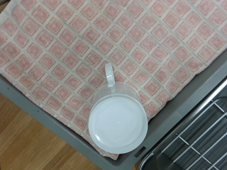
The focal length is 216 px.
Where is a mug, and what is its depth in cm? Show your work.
Location: (117, 122)
Edges: (93, 103), (147, 117)
Apparent span = √((147 - 93)² + (117 - 103)²) = 56 px
True span ≈ 6.2 cm
Depth = focal length × true span / apparent span = 216 × 6.2 / 56 = 23.9 cm
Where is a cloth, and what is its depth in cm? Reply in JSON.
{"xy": [64, 49], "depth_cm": 29.6}
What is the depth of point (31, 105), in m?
0.288
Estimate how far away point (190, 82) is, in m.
0.310
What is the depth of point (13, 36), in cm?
29.4
